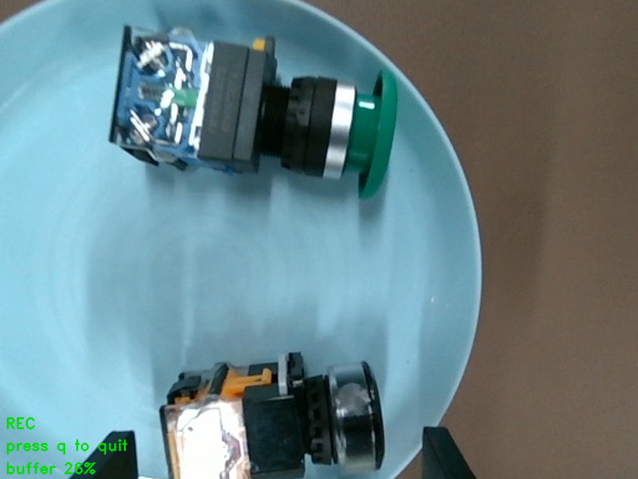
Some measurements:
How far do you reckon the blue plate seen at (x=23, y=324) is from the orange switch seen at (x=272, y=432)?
3.6 inches

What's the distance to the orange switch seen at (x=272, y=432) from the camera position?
5.7 inches

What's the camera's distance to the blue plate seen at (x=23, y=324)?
6.3 inches

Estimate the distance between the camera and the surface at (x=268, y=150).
5.7 inches

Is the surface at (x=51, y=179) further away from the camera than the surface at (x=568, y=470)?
No

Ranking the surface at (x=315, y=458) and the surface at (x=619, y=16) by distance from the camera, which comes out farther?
The surface at (x=619, y=16)

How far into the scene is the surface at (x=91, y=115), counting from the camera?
6.2 inches

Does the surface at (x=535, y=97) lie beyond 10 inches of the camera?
No

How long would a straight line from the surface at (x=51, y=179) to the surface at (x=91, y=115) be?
1.0 inches

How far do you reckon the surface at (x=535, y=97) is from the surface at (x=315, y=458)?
5.7 inches

